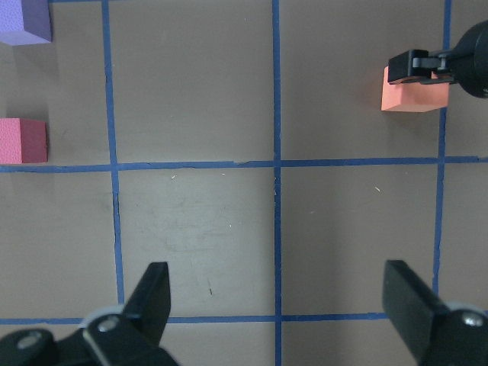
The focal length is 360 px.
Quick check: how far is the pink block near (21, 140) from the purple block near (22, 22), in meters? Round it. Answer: 0.15 m
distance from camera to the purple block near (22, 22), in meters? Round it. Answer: 0.44 m
